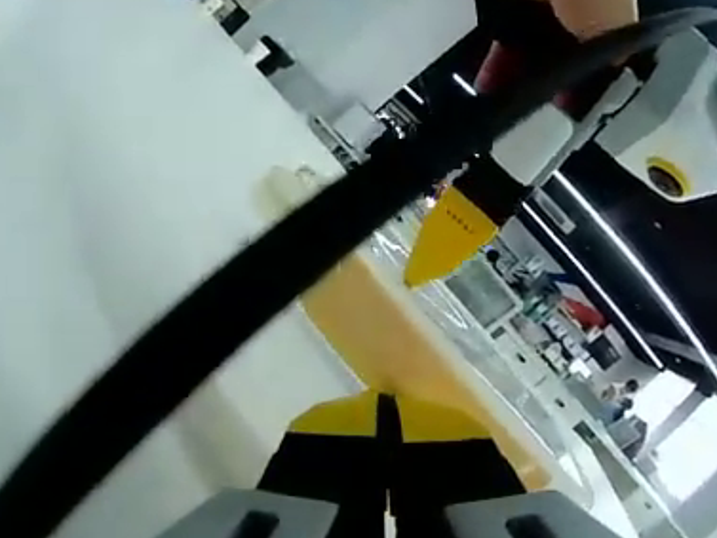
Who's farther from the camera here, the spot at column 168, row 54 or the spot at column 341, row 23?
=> spot at column 341, row 23
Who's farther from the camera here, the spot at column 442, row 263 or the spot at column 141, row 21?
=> spot at column 141, row 21
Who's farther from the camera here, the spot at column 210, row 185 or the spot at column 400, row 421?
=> spot at column 210, row 185
